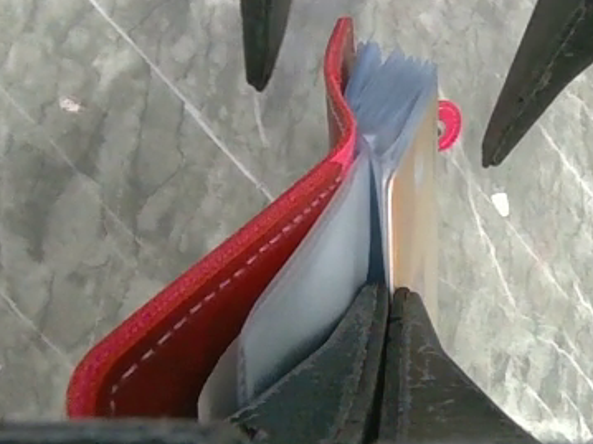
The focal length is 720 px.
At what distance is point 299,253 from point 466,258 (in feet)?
0.545

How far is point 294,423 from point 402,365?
0.023m

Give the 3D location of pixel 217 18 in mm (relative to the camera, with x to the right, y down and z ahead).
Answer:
(-26, -68, 247)

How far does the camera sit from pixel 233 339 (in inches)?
4.29

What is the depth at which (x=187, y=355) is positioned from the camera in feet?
0.340

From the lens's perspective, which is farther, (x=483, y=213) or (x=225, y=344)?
(x=483, y=213)

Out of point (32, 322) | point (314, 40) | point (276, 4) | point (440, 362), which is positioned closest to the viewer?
point (440, 362)

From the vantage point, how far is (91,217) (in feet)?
0.694

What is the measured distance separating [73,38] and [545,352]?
0.652 ft

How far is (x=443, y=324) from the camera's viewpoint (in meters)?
0.252

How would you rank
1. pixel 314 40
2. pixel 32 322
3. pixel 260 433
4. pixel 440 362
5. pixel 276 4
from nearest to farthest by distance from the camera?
pixel 260 433 → pixel 440 362 → pixel 276 4 → pixel 32 322 → pixel 314 40

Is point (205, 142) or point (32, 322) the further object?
point (205, 142)

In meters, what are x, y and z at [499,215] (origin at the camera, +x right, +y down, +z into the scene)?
(0.082, -0.003, 0.278)

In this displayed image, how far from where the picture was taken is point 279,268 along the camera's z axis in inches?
4.40

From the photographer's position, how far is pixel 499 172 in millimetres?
285

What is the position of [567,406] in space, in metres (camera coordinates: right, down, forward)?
(0.106, 0.073, 0.267)

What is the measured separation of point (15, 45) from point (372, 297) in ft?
0.460

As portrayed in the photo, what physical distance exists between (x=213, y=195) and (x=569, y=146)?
17.0 centimetres

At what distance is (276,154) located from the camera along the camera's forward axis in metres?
0.242

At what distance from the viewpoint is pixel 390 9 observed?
0.282 metres

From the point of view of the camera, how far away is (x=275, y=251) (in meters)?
0.110

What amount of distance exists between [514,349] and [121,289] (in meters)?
0.144

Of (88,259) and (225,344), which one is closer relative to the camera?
(225,344)
